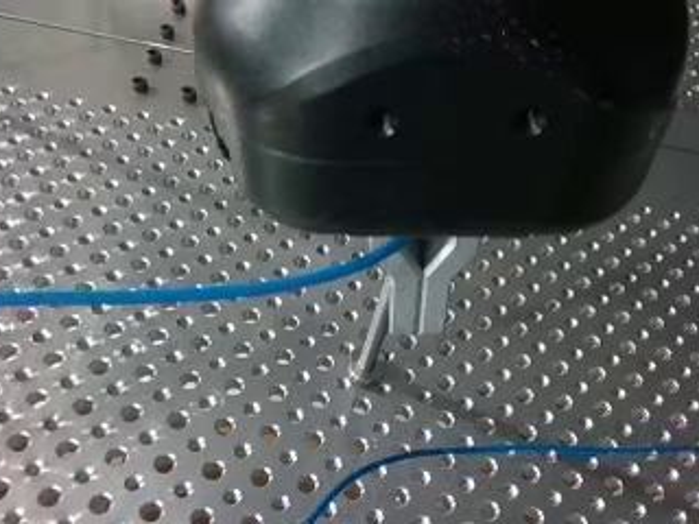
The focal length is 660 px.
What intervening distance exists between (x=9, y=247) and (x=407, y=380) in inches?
8.17

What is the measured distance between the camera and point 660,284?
388 millimetres

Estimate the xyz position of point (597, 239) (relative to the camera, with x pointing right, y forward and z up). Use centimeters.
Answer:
(15.1, 40.2, 1.4)

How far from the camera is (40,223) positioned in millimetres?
347

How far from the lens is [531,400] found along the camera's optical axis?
324 millimetres

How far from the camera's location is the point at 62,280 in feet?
1.07

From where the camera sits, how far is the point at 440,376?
0.33 metres

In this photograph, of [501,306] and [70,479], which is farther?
[501,306]

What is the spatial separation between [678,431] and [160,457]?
24.7 centimetres

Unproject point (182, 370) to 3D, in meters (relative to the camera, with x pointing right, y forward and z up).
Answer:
(-0.077, 0.306, -0.050)

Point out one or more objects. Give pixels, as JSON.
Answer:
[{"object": "blue cable", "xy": [169, 293]}]

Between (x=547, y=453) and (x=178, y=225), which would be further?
(x=178, y=225)

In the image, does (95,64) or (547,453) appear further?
(95,64)

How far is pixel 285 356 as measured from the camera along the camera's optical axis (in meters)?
0.32

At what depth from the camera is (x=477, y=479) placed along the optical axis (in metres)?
0.29

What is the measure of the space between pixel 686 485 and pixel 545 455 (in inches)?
2.74

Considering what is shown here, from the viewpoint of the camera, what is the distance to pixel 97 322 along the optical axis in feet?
1.03

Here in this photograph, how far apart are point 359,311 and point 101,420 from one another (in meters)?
0.13
